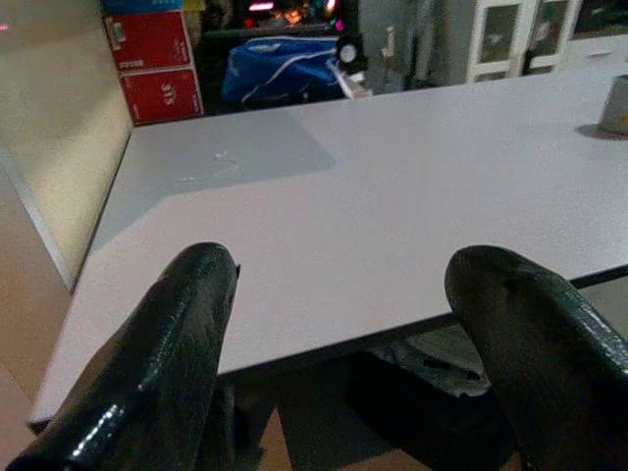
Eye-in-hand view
(1) Does the point at [345, 423] lie farther from the camera than the point at [181, 444]? Answer in JSON.
Solution: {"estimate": true}
(2) Please give distance of the point at [181, 444] from the point at [36, 172]. (in m) No need to be exact. Answer in JSON.
Solution: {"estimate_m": 0.37}
(3) How much distance separates the camera from the point at [92, 241], in m? No need to be exact. Answer in JSON.
Solution: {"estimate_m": 0.43}
